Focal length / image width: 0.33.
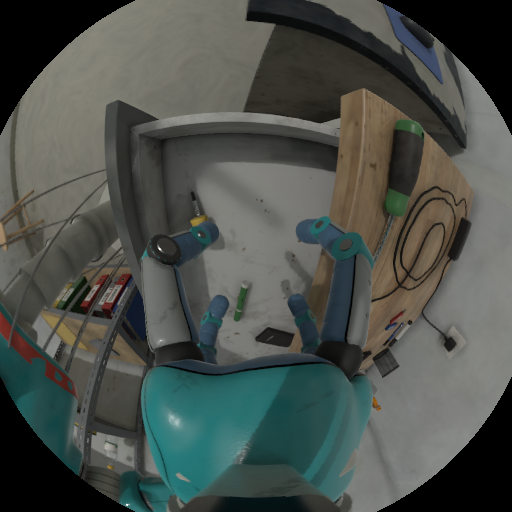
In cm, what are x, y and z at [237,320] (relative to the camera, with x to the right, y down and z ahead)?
(-4.5, 15.7, 39.4)

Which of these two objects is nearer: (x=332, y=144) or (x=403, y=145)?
(x=403, y=145)

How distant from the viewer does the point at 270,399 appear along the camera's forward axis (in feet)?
0.07

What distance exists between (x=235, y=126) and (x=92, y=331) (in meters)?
1.03

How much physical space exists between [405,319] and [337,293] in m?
0.53

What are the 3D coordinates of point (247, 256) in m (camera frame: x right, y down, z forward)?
(-0.016, 0.001, 0.324)

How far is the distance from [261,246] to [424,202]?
0.29 meters

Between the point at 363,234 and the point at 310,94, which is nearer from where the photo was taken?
the point at 363,234

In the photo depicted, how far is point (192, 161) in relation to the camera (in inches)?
8.69

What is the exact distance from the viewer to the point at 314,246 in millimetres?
335

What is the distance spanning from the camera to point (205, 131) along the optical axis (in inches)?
7.27

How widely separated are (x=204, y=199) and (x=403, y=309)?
0.50 metres

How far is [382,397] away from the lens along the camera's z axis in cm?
43.9

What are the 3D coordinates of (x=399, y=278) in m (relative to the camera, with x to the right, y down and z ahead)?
(0.242, 0.038, 0.214)

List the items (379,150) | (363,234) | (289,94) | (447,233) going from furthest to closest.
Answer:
(289,94) > (447,233) > (363,234) > (379,150)

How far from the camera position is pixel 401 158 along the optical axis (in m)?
0.10

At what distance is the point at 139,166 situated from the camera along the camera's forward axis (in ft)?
0.49

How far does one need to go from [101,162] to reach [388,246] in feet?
4.21

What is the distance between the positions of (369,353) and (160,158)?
0.68 metres

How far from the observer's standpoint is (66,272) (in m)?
0.23

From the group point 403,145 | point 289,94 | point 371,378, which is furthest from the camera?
point 371,378

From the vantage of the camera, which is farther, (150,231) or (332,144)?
(332,144)

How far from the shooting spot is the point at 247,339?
47.6 centimetres
